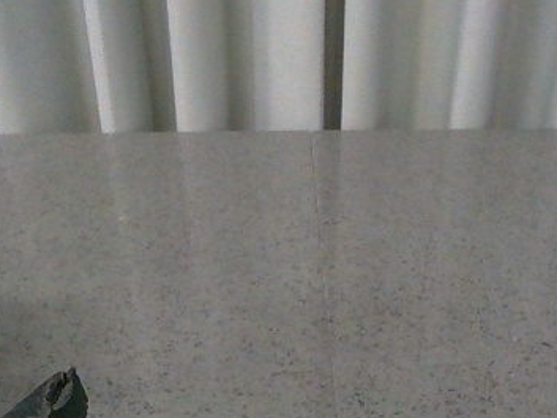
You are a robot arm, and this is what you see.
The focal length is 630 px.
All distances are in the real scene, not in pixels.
Going straight from pixel (24, 264) to pixel (314, 164) covers 27 cm.
The segment joining pixel (70, 295) and pixel (84, 41) has a length of 37 cm.
The picture puts pixel (530, 283) at a depth of 41 cm.
Pixel (429, 314) lies at roughly 38 cm from the camera.
The vector from pixel (429, 314) to pixel (63, 209) has a length of 30 cm.
